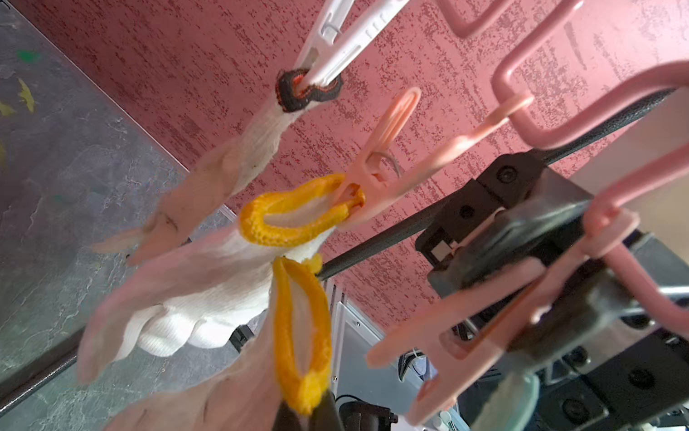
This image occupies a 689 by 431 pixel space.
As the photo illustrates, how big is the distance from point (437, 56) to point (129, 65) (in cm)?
48.2

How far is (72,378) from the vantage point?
27.4cm

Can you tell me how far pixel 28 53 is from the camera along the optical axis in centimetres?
37.1

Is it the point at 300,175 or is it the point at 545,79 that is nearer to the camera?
the point at 545,79

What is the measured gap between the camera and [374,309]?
2.439ft

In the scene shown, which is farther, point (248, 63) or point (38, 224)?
point (248, 63)

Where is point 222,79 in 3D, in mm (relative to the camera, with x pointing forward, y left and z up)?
(468, 197, 203)

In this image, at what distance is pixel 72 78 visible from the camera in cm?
40.7

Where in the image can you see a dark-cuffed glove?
(249, 155)

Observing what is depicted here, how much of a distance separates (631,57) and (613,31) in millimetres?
41

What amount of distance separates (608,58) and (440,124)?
7.70 inches

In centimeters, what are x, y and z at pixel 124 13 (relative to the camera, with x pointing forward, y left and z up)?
(42.5, 33.4, 28.7)

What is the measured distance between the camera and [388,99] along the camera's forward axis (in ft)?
1.529

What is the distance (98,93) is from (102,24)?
101mm

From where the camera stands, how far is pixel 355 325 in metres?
0.705

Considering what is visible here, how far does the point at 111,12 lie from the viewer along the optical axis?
42.5cm

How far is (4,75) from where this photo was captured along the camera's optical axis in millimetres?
336

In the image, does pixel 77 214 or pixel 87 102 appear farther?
pixel 87 102
